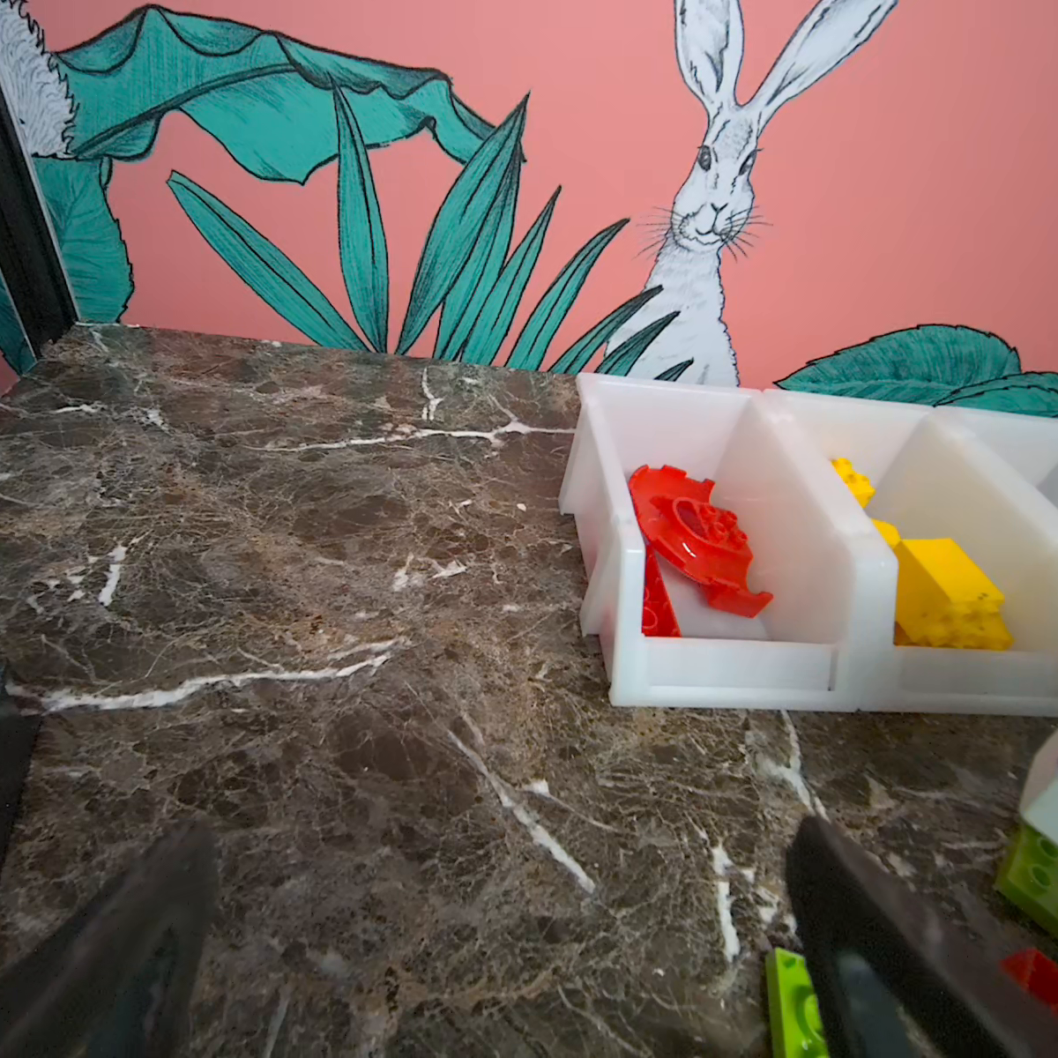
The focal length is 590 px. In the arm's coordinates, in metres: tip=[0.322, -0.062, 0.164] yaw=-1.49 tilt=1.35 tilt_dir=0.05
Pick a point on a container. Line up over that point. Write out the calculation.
Container: at (719, 673)
Going straight down, the gripper lands: below the picture
Offset right in the picture ≈ 0.120 m
Offset up in the picture ≈ 0.123 m
Picture right, in the arm's axes = (cos(yaw), sin(yaw)) = (cos(-1.49), sin(-1.49)) = (0.081, -0.997)
Picture up, in the arm's axes = (-sin(yaw), cos(yaw)) = (0.997, 0.081)
Move = offset right × picture right + offset up × picture up = 0.120 × (0.081, -0.997) + 0.123 × (0.997, 0.081) = (0.132, -0.110) m
New position = tip + move = (0.322, -0.062) + (0.132, -0.110) = (0.454, -0.172) m
Distance to move = √(0.132² + (-0.110)²) = 0.172 m
Lined up to begin with (within 0.02 m)? 0.172 ≥ 0.02, so no
